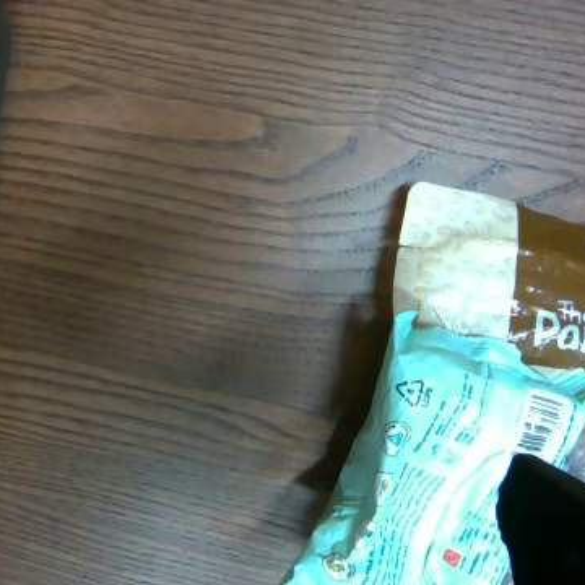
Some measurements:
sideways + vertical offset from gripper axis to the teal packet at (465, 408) Right 81 millimetres / down 42 millimetres.
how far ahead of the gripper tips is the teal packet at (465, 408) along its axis 74 millimetres.
